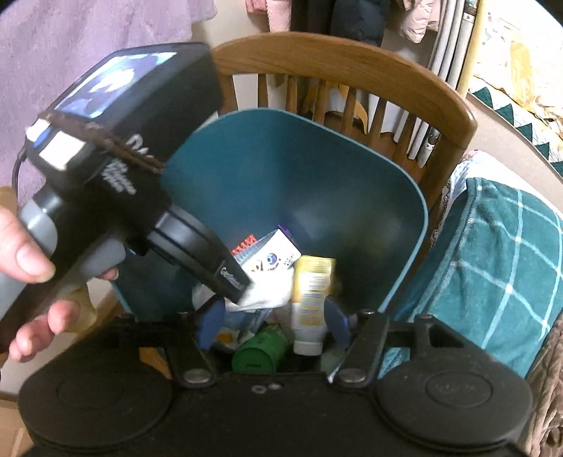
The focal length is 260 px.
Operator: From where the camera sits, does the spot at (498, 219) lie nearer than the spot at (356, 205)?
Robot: No
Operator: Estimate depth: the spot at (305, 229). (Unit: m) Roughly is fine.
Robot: 0.35
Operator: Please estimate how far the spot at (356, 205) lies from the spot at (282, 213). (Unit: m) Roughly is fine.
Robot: 0.13
